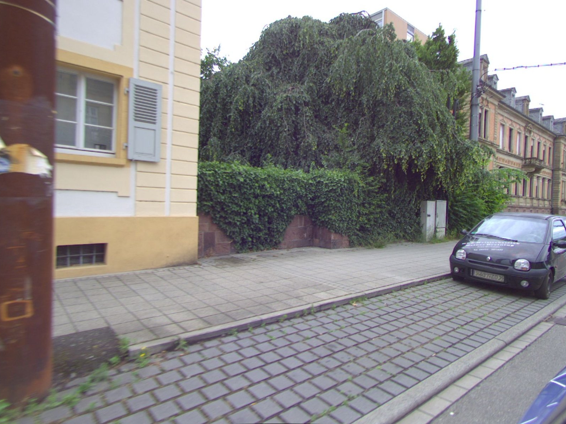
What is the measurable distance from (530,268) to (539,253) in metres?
0.28

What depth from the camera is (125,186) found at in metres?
5.97

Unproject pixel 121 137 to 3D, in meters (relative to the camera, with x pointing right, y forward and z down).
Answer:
(-2.73, 5.89, -1.20)

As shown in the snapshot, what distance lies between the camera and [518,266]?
6.06m

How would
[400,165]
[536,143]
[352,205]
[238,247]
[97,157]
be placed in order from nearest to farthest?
1. [97,157]
2. [238,247]
3. [352,205]
4. [400,165]
5. [536,143]

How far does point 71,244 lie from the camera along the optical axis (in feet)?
17.8

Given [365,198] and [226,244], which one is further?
[365,198]

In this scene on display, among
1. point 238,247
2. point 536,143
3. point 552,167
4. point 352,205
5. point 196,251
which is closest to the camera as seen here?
point 196,251

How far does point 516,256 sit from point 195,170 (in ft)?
19.6

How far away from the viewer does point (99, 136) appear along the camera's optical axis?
6337 mm

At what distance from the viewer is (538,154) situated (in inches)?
1679

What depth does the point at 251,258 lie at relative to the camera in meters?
7.82

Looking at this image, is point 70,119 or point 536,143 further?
point 536,143

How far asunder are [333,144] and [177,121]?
5.84 metres

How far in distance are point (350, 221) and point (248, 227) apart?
10.1 feet

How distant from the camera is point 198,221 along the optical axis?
7.57 metres

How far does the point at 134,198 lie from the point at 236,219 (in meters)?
2.50

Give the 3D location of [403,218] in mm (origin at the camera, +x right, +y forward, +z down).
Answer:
(3977, 11656, 217)

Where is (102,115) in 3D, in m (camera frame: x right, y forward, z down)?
(-3.29, 6.34, -1.70)

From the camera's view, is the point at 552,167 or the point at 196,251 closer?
the point at 196,251

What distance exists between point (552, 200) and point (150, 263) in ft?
184

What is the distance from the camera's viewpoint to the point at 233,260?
7.41m

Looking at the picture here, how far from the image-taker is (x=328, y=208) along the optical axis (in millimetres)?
9526
